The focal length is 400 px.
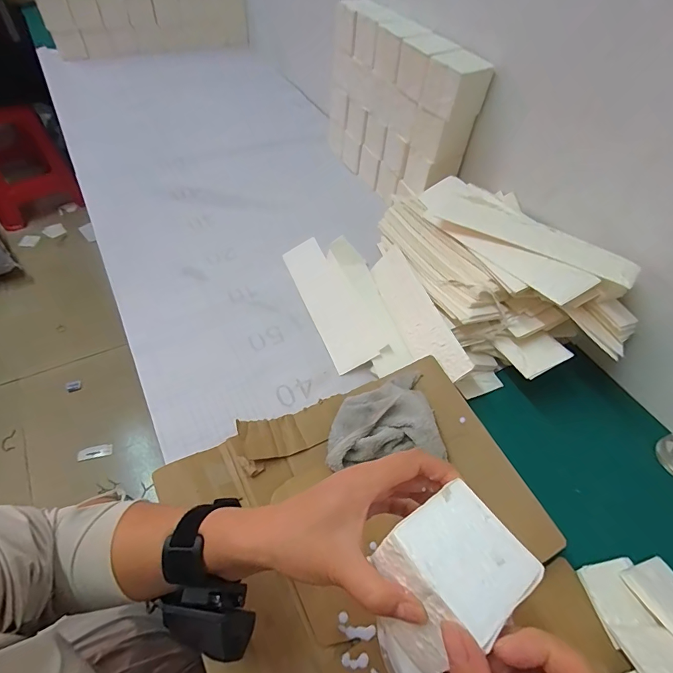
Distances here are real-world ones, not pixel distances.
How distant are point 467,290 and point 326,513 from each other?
0.376 meters

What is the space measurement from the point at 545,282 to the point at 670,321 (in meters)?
0.230

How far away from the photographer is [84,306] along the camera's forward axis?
1.517 meters

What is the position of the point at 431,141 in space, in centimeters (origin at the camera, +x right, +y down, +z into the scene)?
(15.3, -31.5, 64.1)

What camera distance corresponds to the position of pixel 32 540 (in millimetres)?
281

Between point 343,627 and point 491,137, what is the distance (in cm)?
71.5

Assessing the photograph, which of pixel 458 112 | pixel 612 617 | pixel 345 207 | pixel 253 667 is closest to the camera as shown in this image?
pixel 253 667

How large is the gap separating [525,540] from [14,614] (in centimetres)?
43.9

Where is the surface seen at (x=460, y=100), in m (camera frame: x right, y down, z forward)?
(0.181, -0.346, 0.581)

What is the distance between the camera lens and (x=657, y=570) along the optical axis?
41.7 centimetres

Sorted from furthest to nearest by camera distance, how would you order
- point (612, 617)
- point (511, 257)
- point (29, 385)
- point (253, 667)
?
point (29, 385), point (511, 257), point (612, 617), point (253, 667)

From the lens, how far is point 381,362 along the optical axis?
0.556 meters

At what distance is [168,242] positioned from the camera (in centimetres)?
67.3

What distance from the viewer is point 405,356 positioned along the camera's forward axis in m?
0.556

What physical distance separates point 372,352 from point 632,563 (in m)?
0.370

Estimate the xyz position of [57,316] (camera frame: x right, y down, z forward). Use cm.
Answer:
(-105.7, -7.5, 150.3)

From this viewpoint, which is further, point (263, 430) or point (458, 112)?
point (458, 112)

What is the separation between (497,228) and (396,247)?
0.532 feet

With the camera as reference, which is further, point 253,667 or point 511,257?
point 511,257

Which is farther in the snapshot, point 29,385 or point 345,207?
point 29,385

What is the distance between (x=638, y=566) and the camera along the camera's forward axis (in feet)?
1.376

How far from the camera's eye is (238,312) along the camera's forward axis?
60.1cm

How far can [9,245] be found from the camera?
1.577 m
